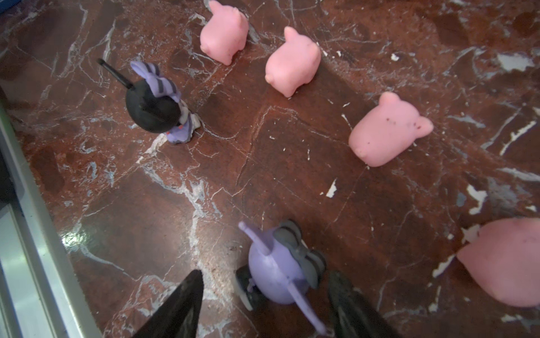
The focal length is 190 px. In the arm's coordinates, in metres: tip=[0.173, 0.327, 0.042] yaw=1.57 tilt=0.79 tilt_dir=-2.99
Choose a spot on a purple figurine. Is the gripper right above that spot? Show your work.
Purple figurine: pixel (285, 268)
Going straight down, the gripper lands at: (264, 279)
Offset right in the picture: about 0.011 m
Offset up in the picture: about 0.006 m
Picture right, in the arm's axes = (cos(yaw), sin(yaw)) = (cos(1.57), sin(1.57)) = (0.001, 1.000)
Picture up, in the arm's axes = (-sin(yaw), cos(yaw)) = (-1.000, 0.001)
Move = offset right * picture right + offset up * picture up = 0.011 * (0.001, 1.000) + 0.006 * (-1.000, 0.001) = (-0.006, 0.011) m
New position = tip + move = (0.173, 0.327) + (-0.006, 0.011) = (0.167, 0.338) m
Length of the move = sqrt((-0.006)^2 + 0.011^2) = 0.013 m
Lined up (within 0.02 m)? 0.013 < 0.02, so yes
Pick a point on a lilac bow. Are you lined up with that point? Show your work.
Lilac bow: pixel (162, 86)
Going straight down, the gripper lands at: (264, 279)
Offset right in the picture: about -0.059 m
Offset up in the picture: about 0.098 m
Picture right, in the arm's axes = (cos(yaw), sin(yaw)) = (cos(1.57), sin(1.57)) = (0.001, 1.000)
Picture up, in the arm's axes = (-sin(yaw), cos(yaw)) = (-1.000, 0.001)
Move = offset right * picture right + offset up * picture up = -0.059 * (0.001, 1.000) + 0.098 * (-1.000, 0.001) = (-0.098, -0.059) m
New position = tip + move = (0.173, 0.327) + (-0.098, -0.059) = (0.075, 0.268) m
Length of the move = sqrt((-0.098)^2 + (-0.059)^2) = 0.114 m
Lined up (within 0.02 m)? 0.114 >= 0.02, so no
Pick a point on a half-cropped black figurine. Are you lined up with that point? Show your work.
Half-cropped black figurine: pixel (160, 113)
Going straight down, the gripper lands at: (264, 279)
Offset right in the picture: about -0.065 m
Offset up in the picture: about 0.088 m
Picture right, in the arm's axes = (cos(yaw), sin(yaw)) = (cos(1.57), sin(1.57)) = (0.001, 1.000)
Picture up, in the arm's axes = (-sin(yaw), cos(yaw)) = (-1.000, 0.001)
Move = offset right * picture right + offset up * picture up = -0.065 * (0.001, 1.000) + 0.088 * (-1.000, 0.001) = (-0.088, -0.065) m
New position = tip + move = (0.173, 0.327) + (-0.088, -0.065) = (0.085, 0.262) m
Length of the move = sqrt((-0.088)^2 + (-0.065)^2) = 0.109 m
Lined up (within 0.02 m)? 0.109 >= 0.02, so no
